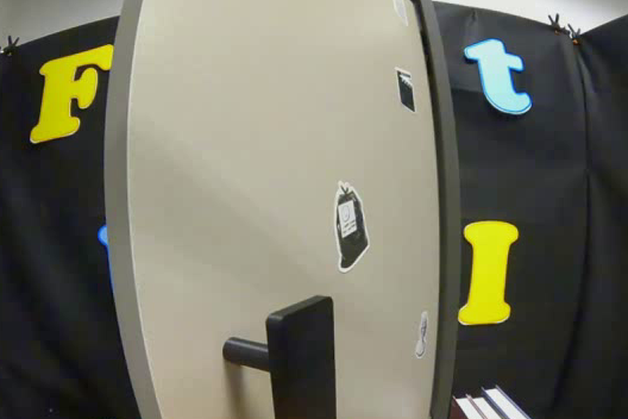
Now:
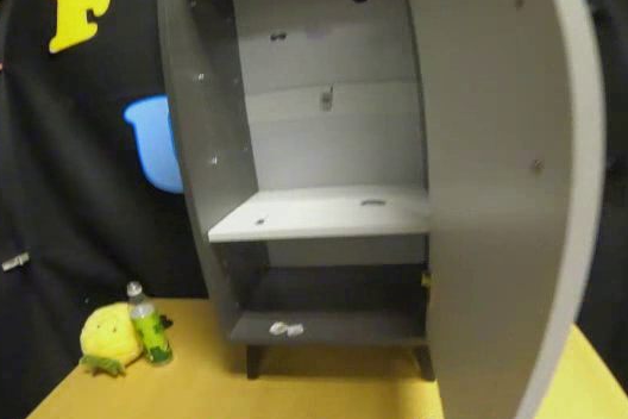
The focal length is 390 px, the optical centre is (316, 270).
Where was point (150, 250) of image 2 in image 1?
[116, 376]
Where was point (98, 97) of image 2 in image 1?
[77, 207]
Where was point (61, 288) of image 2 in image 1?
[25, 396]
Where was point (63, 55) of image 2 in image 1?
[43, 148]
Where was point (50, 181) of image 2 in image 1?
[19, 286]
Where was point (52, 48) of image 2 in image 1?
[33, 137]
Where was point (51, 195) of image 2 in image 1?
[19, 301]
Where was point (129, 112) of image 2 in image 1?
[102, 228]
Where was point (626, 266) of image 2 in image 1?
[617, 395]
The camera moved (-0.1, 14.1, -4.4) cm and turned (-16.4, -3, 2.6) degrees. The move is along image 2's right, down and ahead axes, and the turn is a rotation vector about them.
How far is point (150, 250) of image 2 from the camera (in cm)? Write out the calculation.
Same point in image 1: (116, 376)
Lens distortion: too large to triangulate
Estimated depth ≈ 106.6 cm
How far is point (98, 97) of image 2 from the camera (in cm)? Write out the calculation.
Same point in image 1: (77, 207)
Lens distortion: too large to triangulate
Estimated depth ≈ 85.8 cm
